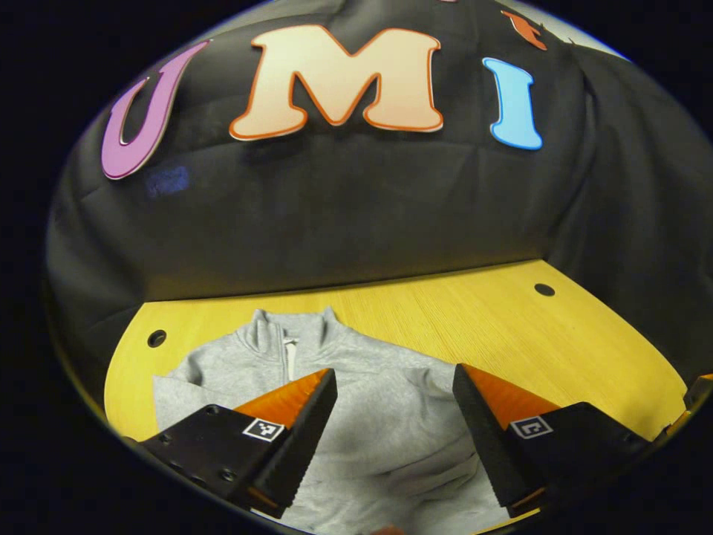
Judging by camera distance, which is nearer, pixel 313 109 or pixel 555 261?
pixel 313 109

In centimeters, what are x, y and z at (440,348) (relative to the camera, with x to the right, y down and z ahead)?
(11.6, 13.2, 30.6)

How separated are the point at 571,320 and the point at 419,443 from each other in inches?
15.57

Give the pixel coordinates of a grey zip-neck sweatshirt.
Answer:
[372, 415]

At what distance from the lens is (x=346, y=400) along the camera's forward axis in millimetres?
227

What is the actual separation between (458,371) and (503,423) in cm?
6.5

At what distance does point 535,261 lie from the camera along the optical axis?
20.32 inches

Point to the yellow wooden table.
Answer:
[512, 326]

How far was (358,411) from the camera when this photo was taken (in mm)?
216

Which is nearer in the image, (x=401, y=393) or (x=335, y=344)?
(x=401, y=393)

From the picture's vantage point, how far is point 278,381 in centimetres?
25.9

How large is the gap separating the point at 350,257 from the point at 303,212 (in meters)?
0.121

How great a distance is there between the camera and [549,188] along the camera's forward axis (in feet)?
1.219

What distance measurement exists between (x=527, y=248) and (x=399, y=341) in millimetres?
413

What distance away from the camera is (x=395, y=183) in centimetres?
35.4

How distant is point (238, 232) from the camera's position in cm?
35.9

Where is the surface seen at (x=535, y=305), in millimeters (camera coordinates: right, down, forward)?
(350, 87, 365)

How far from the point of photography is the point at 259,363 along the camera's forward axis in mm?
281

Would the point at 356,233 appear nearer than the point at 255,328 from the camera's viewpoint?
No
